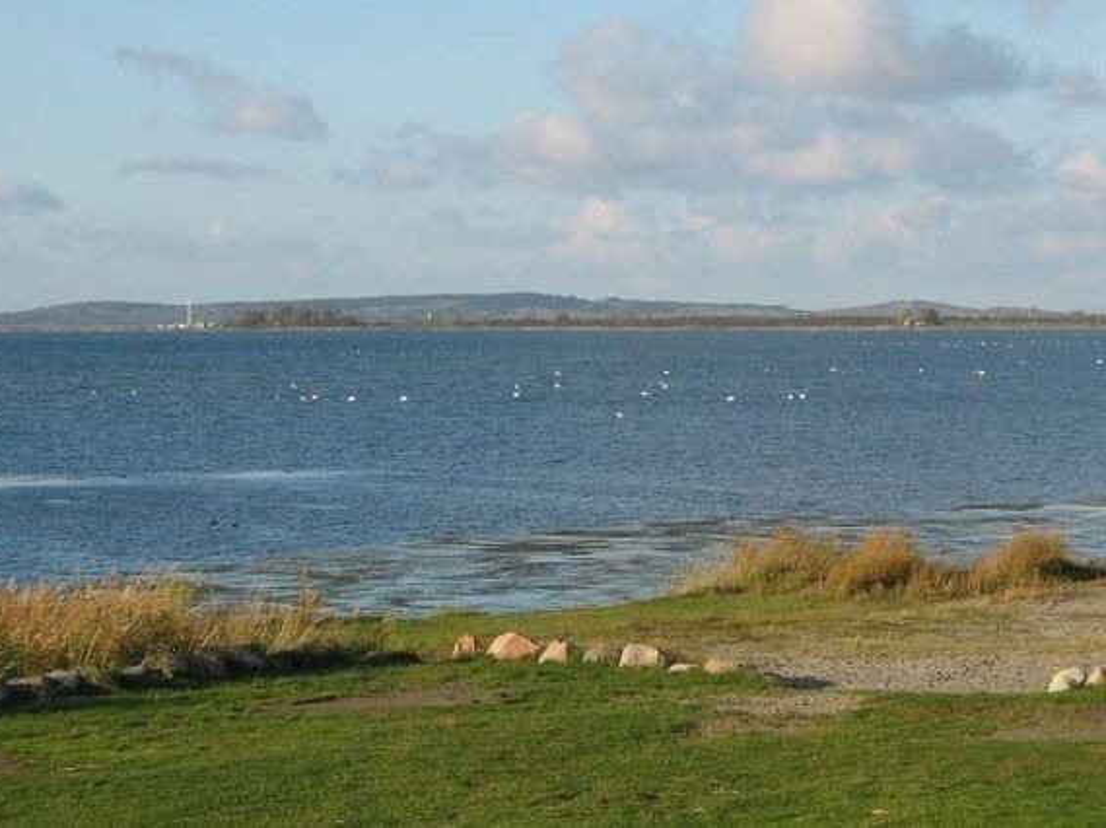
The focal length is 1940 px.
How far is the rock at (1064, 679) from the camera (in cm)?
1756.2
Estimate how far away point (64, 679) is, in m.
16.750
